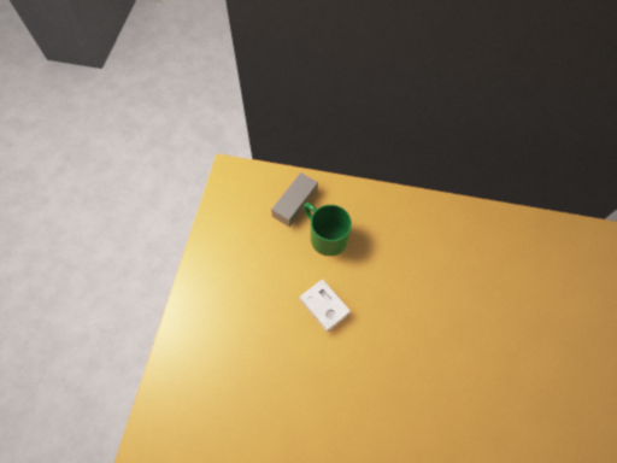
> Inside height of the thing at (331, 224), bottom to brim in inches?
2.8
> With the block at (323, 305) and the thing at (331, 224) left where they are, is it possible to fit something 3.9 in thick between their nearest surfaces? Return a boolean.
false
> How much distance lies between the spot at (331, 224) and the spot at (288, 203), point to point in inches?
3.8
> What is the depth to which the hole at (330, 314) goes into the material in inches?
0.3
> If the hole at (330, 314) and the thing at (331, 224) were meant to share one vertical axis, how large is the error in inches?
6.2
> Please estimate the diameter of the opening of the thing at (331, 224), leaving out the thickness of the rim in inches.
2.8
